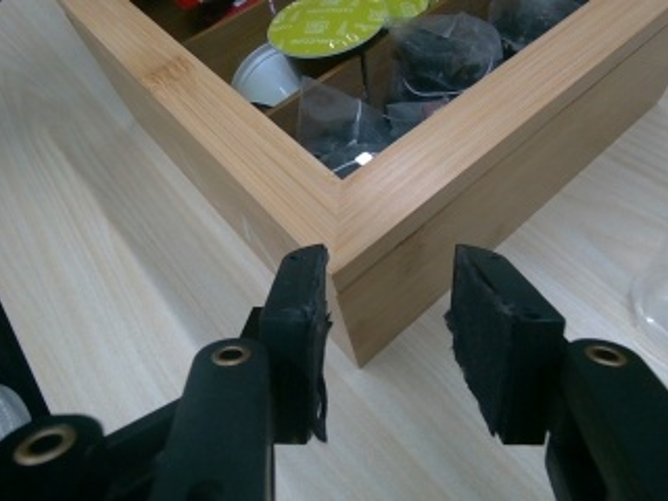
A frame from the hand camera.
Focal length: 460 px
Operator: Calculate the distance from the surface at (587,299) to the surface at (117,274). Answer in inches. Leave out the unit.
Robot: 9.1
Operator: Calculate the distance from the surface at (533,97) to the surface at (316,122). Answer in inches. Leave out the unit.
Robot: 3.2
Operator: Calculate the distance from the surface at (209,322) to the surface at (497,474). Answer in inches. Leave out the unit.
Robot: 5.6
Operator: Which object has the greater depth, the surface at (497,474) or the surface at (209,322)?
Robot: surface at (209,322)
